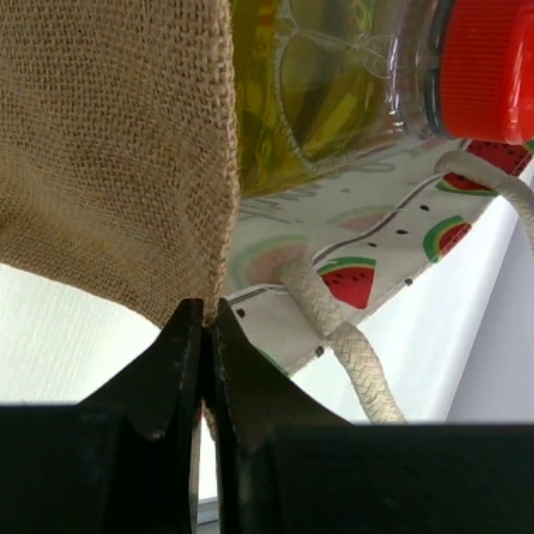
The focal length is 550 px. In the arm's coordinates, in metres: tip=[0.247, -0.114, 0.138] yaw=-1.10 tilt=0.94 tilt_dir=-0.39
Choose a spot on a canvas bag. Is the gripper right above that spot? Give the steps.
Canvas bag: at (57, 35)
Spot straight below the gripper: (119, 278)
Error right in the image ≈ -0.027 m
Error up in the image ≈ 0.071 m
Image right, in the arm's axes = (cos(yaw), sin(yaw)) = (cos(-1.10), sin(-1.10)) = (0.454, -0.891)
Image up, in the arm's axes = (-sin(yaw), cos(yaw)) = (0.891, 0.454)
Move = error right * image right + error up * image up = -0.027 * (0.454, -0.891) + 0.071 * (0.891, 0.454) = (0.051, 0.056) m
New position = tip + move = (0.247, -0.114) + (0.051, 0.056) = (0.298, -0.058) m
Distance to move = sqrt(0.051^2 + 0.056^2) = 0.076 m
Lined up (within 0.02 m)? 0.076 >= 0.02, so no
